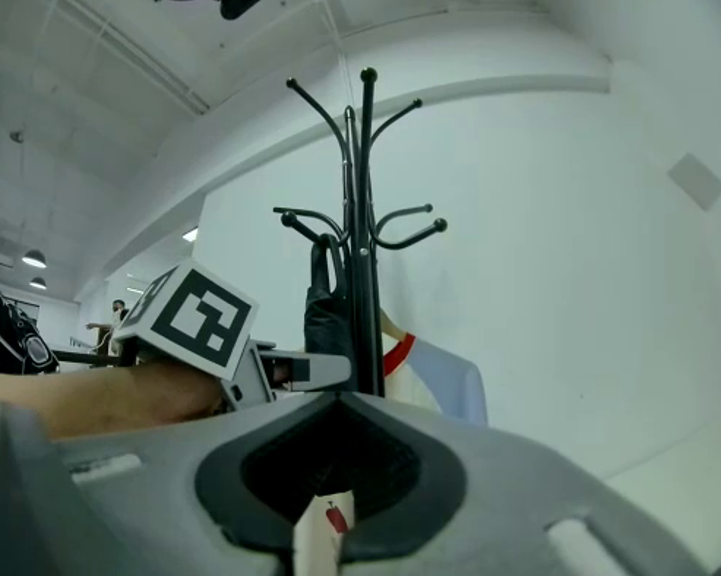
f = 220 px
- If I'm looking through this camera, how far away is point [300, 105]?
- approximately 103.4 cm
- Compared with the stand @ [367, 198], is point [237, 161] farther from the camera? Reply YES or NO.
- YES
- checking depth order, point [168, 252] or point [516, 174] nearer the camera?
- point [516, 174]
